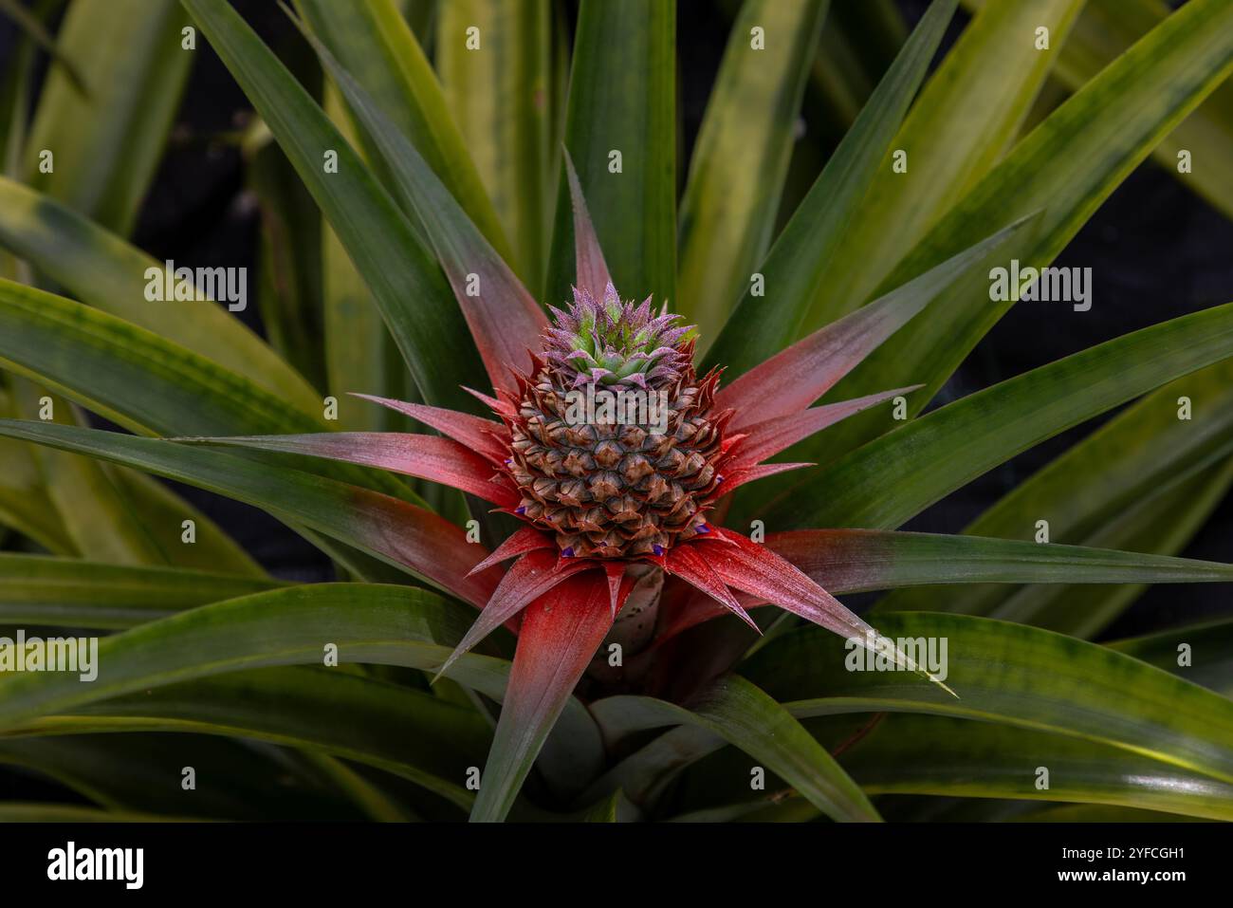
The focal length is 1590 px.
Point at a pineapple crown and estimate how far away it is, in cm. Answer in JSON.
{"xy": [616, 342], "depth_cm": 71.9}
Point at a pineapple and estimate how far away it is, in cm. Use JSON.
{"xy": [616, 451], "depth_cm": 70.1}
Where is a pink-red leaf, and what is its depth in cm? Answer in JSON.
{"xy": [393, 456], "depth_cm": 70.7}
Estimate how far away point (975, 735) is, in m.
0.839
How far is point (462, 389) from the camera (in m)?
0.829
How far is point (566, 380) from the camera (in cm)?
71.0
